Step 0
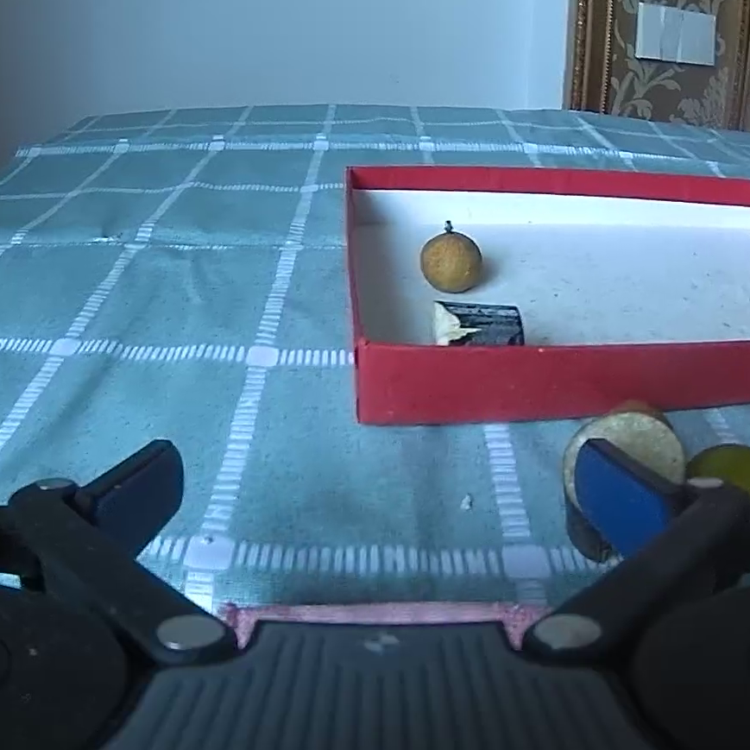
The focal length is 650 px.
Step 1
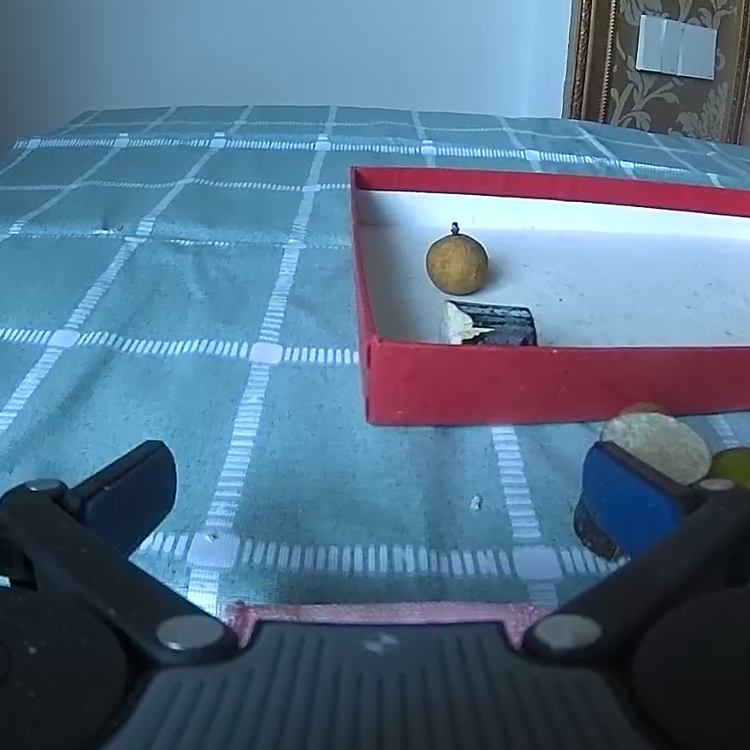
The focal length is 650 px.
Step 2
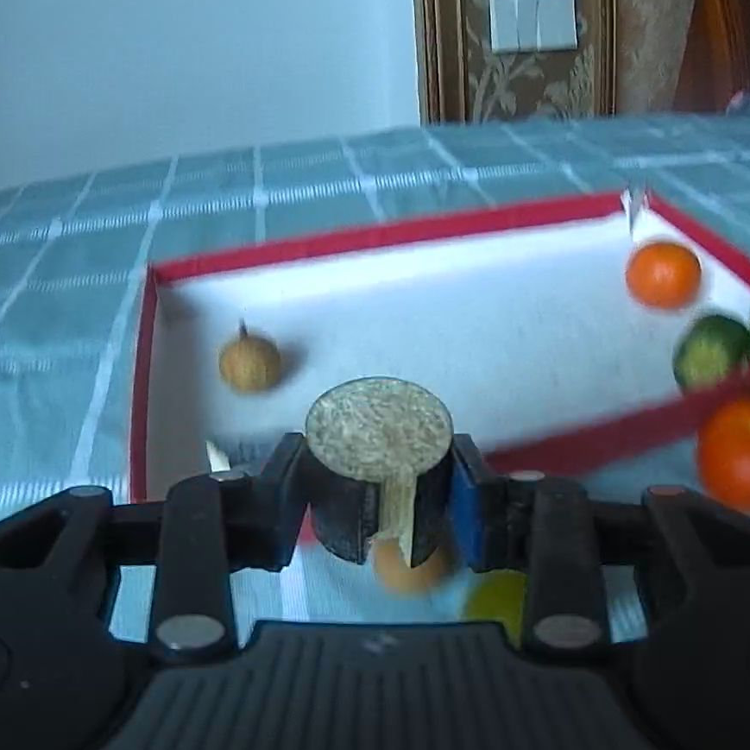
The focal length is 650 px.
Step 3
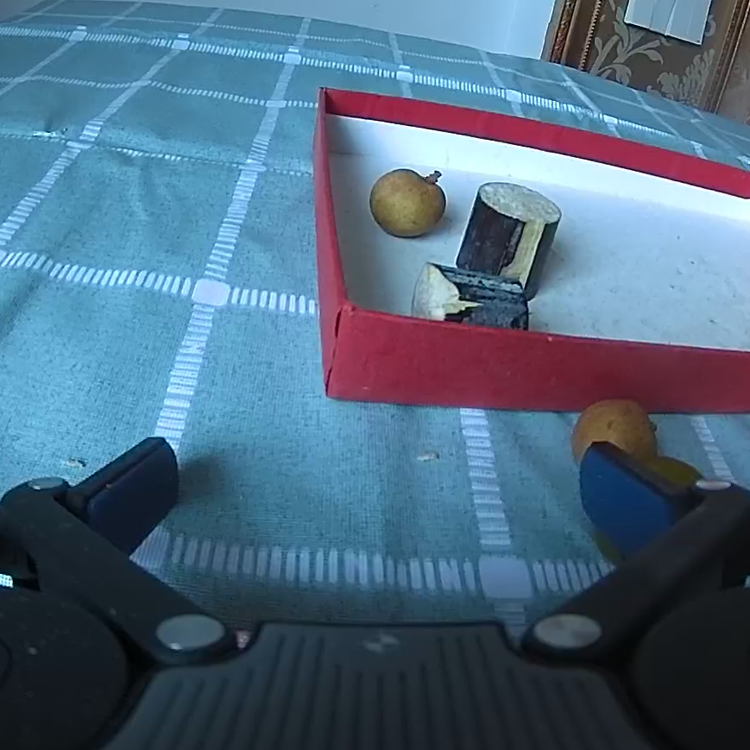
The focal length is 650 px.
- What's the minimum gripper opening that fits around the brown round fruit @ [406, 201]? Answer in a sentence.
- The span of the brown round fruit @ [406, 201] from edge to edge is 3.1 cm.
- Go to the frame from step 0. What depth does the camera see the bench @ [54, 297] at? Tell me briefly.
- The depth at the bench @ [54, 297] is 29.9 cm.
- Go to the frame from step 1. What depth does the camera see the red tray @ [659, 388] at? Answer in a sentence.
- Looking through the camera, the red tray @ [659, 388] is about 21.5 cm away.
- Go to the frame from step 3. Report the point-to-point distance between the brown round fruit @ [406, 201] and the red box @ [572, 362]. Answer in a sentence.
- The distance from the brown round fruit @ [406, 201] to the red box @ [572, 362] is 10.4 cm.
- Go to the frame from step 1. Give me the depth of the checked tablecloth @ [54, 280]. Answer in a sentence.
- The camera sees the checked tablecloth @ [54, 280] at a depth of 29.9 cm.
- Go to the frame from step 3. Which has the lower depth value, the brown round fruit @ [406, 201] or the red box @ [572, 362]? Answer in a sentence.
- Checking the brown round fruit @ [406, 201] against the red box @ [572, 362], the one with less depth is the red box.
